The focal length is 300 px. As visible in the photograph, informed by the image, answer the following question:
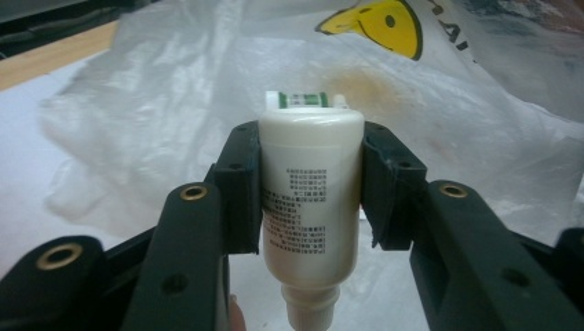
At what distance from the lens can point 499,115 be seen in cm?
32.0

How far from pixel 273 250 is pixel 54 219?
0.208m

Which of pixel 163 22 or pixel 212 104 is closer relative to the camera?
pixel 212 104

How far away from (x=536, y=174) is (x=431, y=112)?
109mm

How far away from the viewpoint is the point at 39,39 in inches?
59.21

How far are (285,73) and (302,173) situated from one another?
11.05 inches

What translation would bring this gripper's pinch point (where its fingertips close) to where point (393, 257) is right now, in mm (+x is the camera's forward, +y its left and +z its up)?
(107, -68, -70)

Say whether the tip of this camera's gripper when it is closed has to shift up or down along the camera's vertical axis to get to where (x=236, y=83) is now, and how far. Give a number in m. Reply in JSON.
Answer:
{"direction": "up", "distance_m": 0.085}

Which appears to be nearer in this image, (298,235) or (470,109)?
(298,235)

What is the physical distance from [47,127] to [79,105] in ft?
0.115

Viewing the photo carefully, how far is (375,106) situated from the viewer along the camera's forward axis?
1.042ft

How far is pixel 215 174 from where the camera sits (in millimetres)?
77

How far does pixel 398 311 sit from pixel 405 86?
248 millimetres

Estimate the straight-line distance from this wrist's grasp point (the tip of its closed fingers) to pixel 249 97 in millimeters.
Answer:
221

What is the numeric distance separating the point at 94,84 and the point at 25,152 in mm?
97

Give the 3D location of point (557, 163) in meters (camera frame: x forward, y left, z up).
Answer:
(0.280, -0.250, 0.002)

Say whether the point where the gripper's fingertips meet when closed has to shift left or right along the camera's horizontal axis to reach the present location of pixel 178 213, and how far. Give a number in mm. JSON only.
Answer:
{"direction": "left", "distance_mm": 30}

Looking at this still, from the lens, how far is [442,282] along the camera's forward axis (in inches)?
2.51

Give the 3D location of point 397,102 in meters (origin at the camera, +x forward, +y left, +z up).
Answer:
(0.324, -0.114, 0.069)

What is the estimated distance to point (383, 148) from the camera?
8.3 cm

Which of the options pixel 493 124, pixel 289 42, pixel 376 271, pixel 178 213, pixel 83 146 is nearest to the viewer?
pixel 178 213

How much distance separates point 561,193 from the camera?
0.258 meters

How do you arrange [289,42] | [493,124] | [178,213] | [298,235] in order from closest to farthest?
[178,213], [298,235], [493,124], [289,42]

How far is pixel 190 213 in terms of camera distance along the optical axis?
0.220 ft

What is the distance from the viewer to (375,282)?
7.99 inches

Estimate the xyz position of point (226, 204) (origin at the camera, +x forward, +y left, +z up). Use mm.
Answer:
(79, 17, -10)
